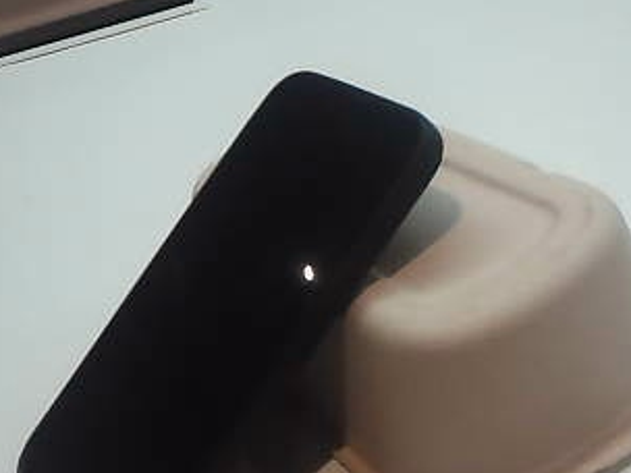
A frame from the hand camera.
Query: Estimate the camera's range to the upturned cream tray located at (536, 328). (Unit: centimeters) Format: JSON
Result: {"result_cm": 23.8}
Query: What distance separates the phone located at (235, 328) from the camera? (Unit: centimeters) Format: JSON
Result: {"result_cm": 25.9}
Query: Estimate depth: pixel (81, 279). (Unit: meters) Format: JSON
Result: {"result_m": 0.406}
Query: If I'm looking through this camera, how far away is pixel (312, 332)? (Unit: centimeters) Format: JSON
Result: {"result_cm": 24.6}
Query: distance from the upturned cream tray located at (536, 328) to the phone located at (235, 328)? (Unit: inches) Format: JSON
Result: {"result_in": 3.2}
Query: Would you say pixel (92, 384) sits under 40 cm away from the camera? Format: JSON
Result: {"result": true}
